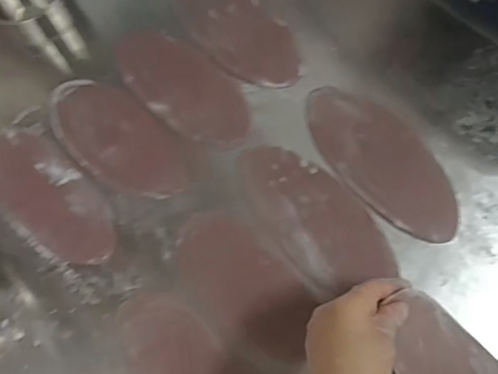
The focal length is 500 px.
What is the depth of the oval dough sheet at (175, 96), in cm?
55.6
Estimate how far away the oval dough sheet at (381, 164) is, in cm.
53.4
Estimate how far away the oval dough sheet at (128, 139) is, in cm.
54.0
